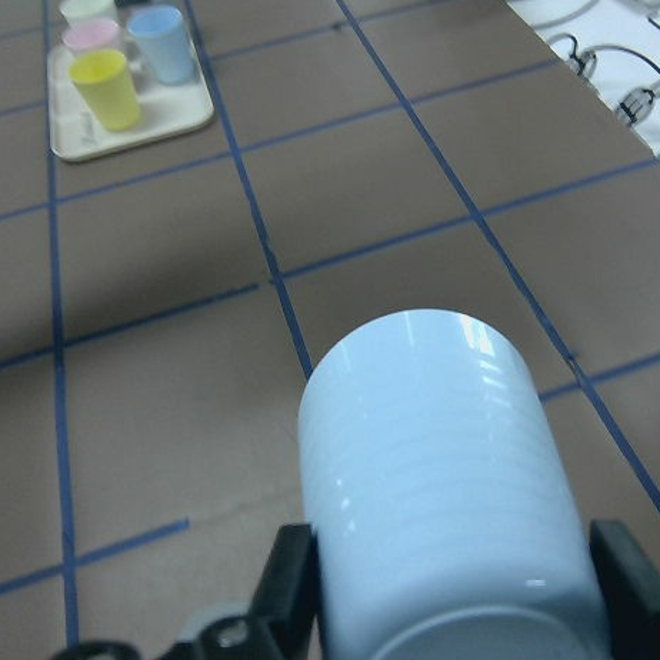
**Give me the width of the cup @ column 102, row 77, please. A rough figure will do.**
7 cm

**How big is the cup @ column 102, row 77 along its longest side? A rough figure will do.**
11 cm

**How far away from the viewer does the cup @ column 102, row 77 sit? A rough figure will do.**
86 cm

